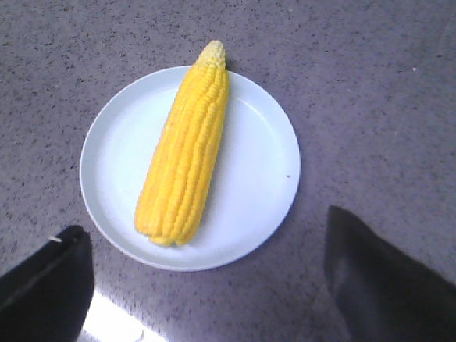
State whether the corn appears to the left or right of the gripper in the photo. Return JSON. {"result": "left"}
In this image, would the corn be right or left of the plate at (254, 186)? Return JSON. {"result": "left"}
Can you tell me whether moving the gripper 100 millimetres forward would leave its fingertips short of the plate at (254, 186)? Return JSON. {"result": true}
